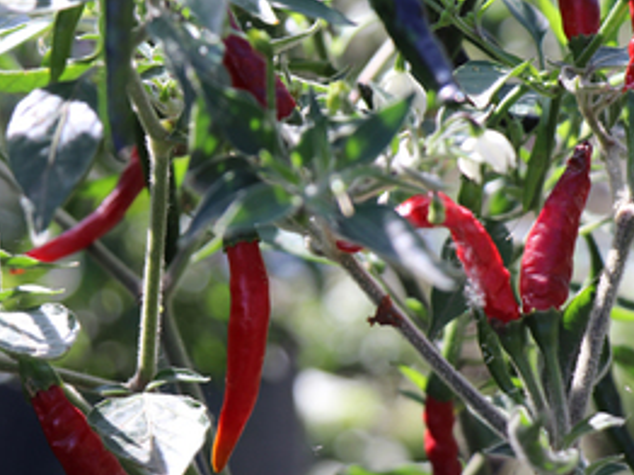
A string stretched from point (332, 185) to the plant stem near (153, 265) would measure 10.7 cm.
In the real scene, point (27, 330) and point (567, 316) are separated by 15.3 cm, point to point.
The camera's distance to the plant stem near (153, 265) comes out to 46.8 cm.
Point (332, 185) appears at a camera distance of 37.0 cm.
